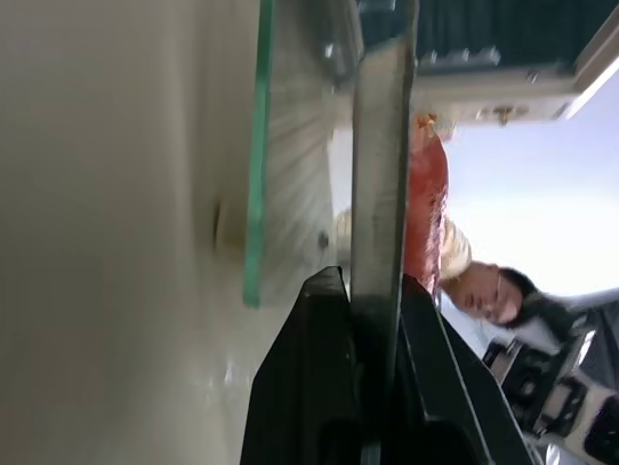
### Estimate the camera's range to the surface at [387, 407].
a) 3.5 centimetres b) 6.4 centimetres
b

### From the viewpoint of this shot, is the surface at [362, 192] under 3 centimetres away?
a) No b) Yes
a

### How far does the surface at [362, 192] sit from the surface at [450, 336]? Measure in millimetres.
27 millimetres

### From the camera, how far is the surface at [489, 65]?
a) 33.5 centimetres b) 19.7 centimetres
a

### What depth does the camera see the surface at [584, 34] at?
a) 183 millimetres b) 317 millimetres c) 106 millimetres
b

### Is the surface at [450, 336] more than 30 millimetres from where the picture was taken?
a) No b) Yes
b

